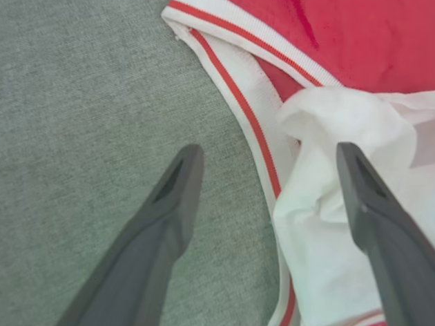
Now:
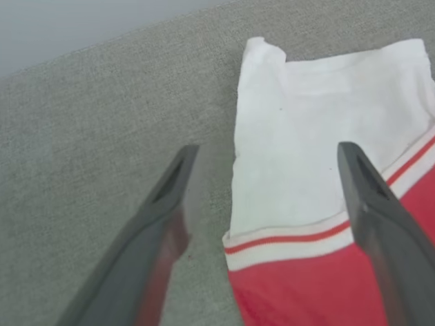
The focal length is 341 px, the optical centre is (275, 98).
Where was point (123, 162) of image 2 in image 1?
out of view
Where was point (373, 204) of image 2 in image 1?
on the gripper
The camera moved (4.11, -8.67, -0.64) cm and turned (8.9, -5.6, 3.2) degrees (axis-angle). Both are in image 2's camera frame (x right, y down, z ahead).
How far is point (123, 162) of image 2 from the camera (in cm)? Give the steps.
Same point in image 1: out of view, so can't triangulate
Depth by eye ≈ 20.9 cm
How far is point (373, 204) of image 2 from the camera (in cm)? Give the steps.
Same point in image 1: it moves with the camera, so can't triangulate
Depth by eye ≈ 8.0 cm
